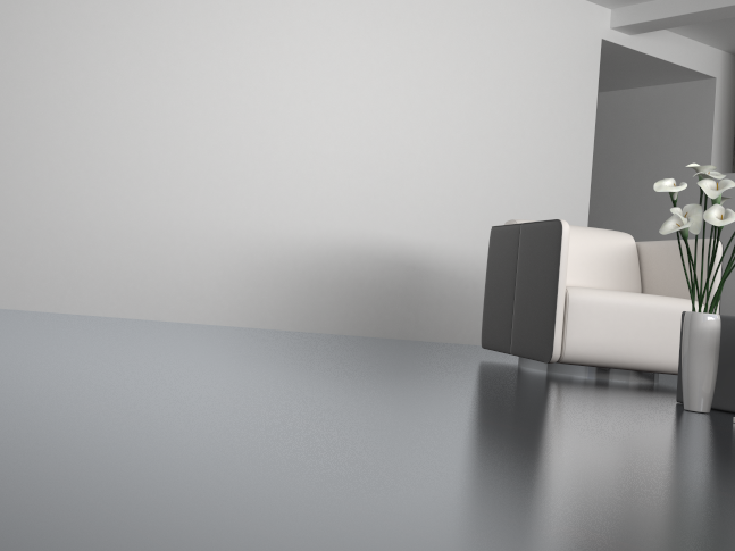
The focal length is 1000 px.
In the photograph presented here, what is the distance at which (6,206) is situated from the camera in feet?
15.3

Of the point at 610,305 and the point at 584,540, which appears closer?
the point at 584,540

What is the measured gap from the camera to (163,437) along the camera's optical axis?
5.27ft

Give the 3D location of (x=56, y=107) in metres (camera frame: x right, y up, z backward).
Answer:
(-1.53, 0.82, -4.79)

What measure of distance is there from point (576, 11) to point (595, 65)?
0.42 m

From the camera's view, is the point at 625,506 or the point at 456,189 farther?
the point at 456,189

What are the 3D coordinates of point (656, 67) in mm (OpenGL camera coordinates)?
(2284, 1648, -7929)

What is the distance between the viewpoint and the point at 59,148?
4.82 metres

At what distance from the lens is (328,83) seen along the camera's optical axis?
578 cm

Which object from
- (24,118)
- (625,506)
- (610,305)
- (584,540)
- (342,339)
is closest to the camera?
(584,540)

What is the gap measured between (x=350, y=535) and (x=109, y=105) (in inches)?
166

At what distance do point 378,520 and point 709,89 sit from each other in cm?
766

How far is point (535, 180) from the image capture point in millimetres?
6867

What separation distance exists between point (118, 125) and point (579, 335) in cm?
248

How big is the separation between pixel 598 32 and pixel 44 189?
4.26m

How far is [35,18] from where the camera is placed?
470cm

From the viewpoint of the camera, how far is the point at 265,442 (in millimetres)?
1682

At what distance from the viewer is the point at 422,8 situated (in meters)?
6.19

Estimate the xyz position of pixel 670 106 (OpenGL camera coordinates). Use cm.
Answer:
(253, 142, -841)

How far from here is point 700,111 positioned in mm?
8183

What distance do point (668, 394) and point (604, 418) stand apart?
51.8 inches

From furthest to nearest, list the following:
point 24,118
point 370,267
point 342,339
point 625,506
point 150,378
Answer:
point 370,267, point 342,339, point 24,118, point 150,378, point 625,506

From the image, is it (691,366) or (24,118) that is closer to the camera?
(691,366)
